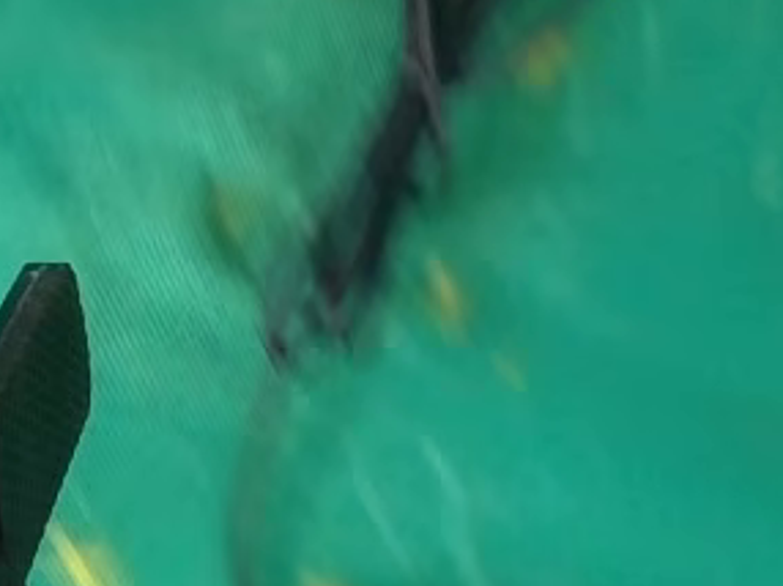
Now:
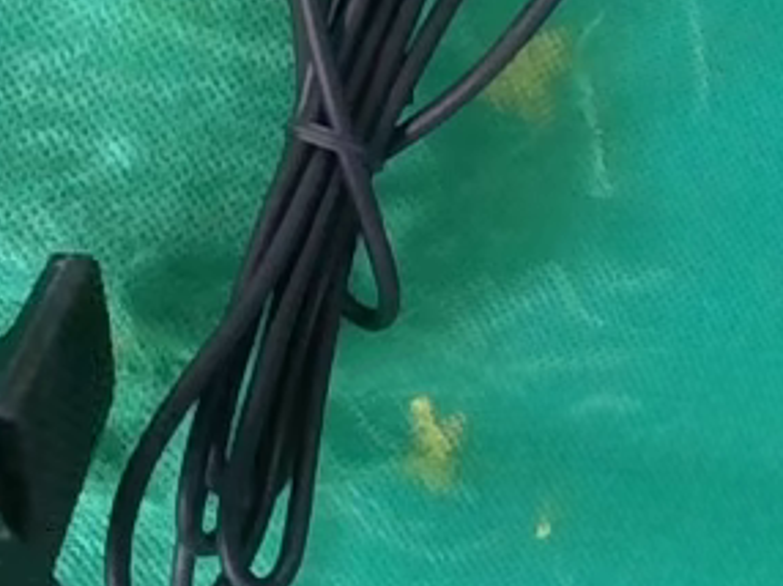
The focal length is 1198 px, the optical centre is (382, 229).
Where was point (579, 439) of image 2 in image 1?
[541, 310]
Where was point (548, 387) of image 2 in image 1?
[526, 270]
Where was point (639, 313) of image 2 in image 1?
[592, 230]
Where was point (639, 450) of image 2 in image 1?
[580, 326]
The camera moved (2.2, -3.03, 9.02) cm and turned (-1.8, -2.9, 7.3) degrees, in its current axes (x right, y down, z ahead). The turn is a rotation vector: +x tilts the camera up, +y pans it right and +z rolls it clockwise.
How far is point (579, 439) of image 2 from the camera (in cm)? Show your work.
Match in image 1: (541, 310)
Lens distortion: small
Corrected for the turn = (541, 310) rotated by (1.8, 2.9, -7.3) degrees = (609, 248)
Disparity in y = 248 - 439 = -191 px
Pixels from centre = 248 - 229 = 19 px
Depth = (focal length · move down - pixels from centre · move ahead) / disparity = (1198 · (-3.03) - 19 · 9.02) / (-191) = (-3629.94 - 171.38) / (-191) = -3801.32 / (-191) = 19.9 cm
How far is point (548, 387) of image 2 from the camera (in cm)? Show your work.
Match in image 1: (526, 270)
Lens distortion: small
Corrected for the turn = (526, 270) rotated by (1.8, 2.9, -7.3) degrees = (589, 210)
Disparity in y = 210 - 387 = -177 px
Pixels from centre = 210 - 229 = -19 px
Depth = (focal length · move down - pixels from centre · move ahead) / disparity = (1198 · (-3.03) - (-19) · 9.02) / (-177) = (-3629.94 - (-171.38)) / (-177) = -3458.56 / (-177) = 19.5 cm
